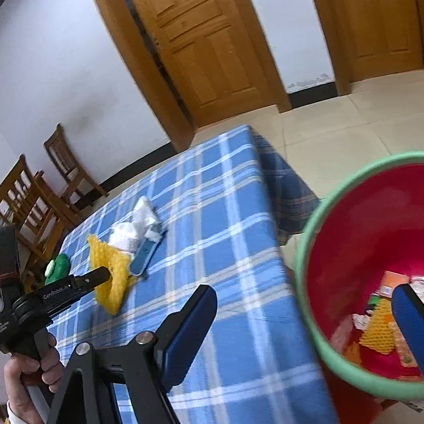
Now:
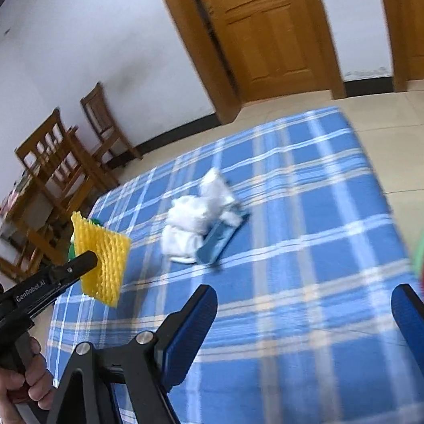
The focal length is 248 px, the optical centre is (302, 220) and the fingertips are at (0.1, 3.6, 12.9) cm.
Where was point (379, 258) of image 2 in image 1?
[250, 250]
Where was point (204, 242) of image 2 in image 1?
[134, 258]
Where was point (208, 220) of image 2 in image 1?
[138, 240]
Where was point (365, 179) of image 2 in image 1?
[252, 186]
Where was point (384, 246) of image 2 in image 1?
[256, 240]
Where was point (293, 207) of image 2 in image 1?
[196, 219]
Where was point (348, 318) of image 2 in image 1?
[225, 301]
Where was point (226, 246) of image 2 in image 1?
[151, 258]
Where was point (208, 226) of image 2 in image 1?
[138, 245]
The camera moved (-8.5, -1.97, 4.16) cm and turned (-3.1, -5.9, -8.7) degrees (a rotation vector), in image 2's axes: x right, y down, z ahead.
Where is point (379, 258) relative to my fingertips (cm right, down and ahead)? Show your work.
In image 1: (250, 250)
Lens distortion: small
With the camera's turn undone = (250, 250) rotated by (3.1, 5.9, 8.7) degrees = (273, 230)
Parallax in x = 273 − 379 = -106 px
Pixels from centre = 273 − 302 = -29 px
Depth = (focal length × move right − pixels from centre × move ahead) ÷ parallax = (248 × (-8.5) − (-29) × 4.16) ÷ (-106) = (-2108 − (-120.64)) ÷ (-106) = -1987.36 ÷ (-106) = 18.7 cm
Right of the camera ≈ 6.0 cm
Down from the camera ≈ 3.0 cm
From the fingertips = (right, down, depth) − fingertips = (6.0, 3.0, 18.7) − (0.1, 3.6, 12.9) = (5.9, -0.6, 5.8) cm
Would closing now pinch that exact spot? no
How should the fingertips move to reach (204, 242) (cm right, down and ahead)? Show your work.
In image 1: (134, 258)
Lens distortion: too large to triangulate
Depth by eye ≈ 22.1 cm
Right of the camera ≈ -9.3 cm
Down from the camera ≈ 2.1 cm
From the fingertips = (right, down, depth) − fingertips = (-9.3, 2.1, 22.1) − (0.1, 3.6, 12.9) = (-9.4, -1.5, 9.2) cm
Would closing now pinch that exact spot? no
